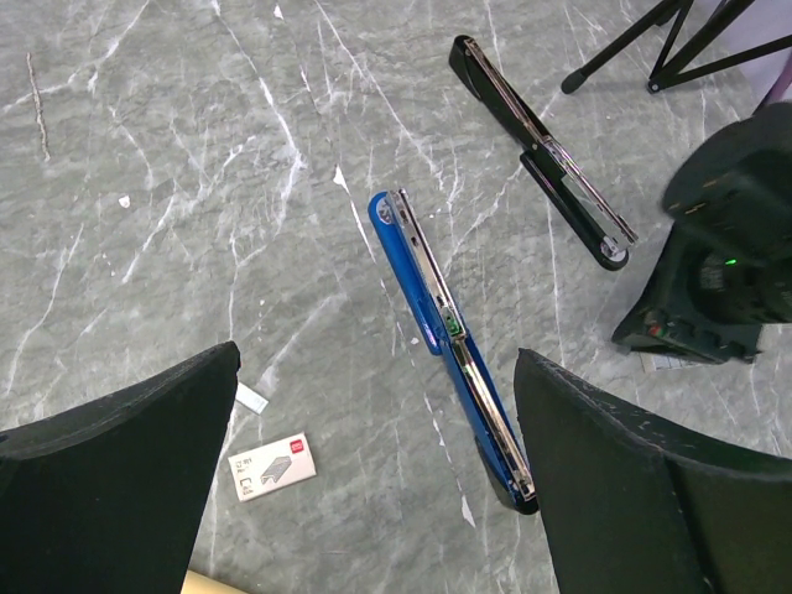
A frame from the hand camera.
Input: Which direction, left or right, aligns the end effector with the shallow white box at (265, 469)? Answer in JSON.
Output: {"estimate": "left"}
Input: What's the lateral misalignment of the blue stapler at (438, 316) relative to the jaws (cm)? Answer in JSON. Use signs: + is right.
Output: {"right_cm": 3.9}
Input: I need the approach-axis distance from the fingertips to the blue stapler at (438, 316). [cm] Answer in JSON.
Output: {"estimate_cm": 15.9}
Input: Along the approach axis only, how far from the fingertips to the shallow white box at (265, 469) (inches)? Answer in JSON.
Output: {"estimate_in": 1.5}
